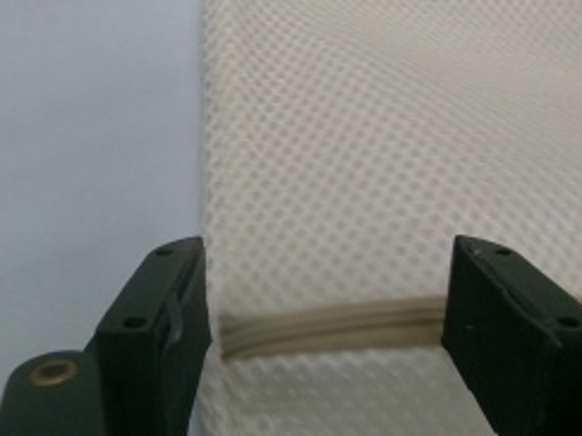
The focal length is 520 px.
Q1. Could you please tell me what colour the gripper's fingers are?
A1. The gripper's fingers are black.

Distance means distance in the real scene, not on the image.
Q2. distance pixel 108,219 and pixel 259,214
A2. Approx. 4.1 cm.

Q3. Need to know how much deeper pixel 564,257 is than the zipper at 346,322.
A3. Approx. 3.3 cm.

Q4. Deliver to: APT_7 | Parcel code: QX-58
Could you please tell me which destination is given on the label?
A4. APT_7

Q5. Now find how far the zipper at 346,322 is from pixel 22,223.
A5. Approx. 8.7 cm.

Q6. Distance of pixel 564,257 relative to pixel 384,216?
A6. Approx. 5.6 cm.

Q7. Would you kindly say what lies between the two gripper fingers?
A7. A beige strip that looks like a zipper, along with some pale mesh fabric, lies between the fingers.

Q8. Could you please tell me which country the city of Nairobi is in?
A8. Nairobi is in Kenya.

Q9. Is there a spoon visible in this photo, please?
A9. No, there is no spoon visible in the photo.

